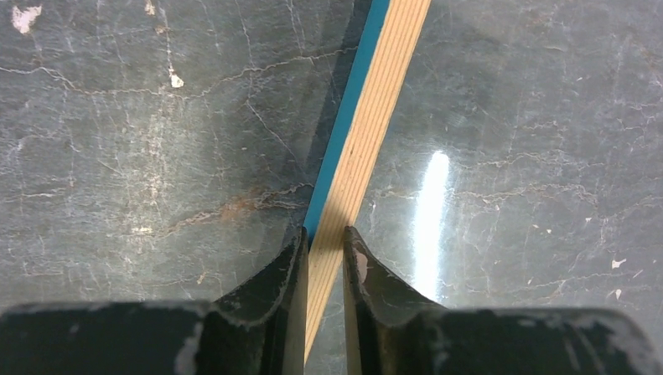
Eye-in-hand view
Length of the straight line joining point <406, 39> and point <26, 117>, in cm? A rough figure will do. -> Roughly 14 cm.
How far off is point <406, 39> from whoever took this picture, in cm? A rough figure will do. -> Roughly 13 cm.
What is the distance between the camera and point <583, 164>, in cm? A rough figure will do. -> Roughly 19 cm.
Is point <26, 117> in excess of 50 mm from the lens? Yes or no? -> Yes.
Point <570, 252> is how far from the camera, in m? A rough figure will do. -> Roughly 0.21 m.
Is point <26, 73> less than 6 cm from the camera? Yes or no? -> No.
